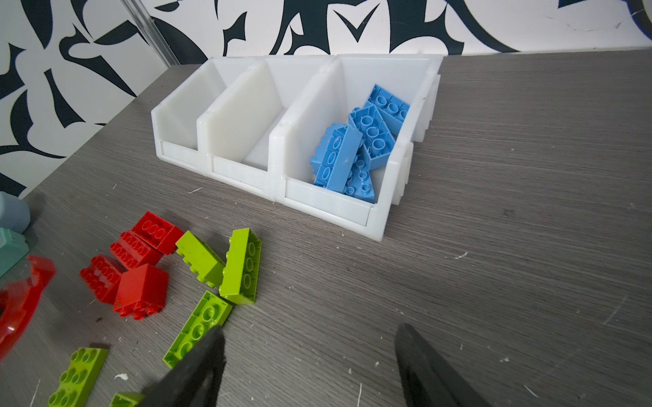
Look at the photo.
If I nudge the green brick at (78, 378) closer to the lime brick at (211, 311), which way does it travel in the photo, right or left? Right.
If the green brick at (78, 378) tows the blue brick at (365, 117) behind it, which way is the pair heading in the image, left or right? Left.
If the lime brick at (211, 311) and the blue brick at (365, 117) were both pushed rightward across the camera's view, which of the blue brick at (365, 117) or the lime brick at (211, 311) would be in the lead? The blue brick.
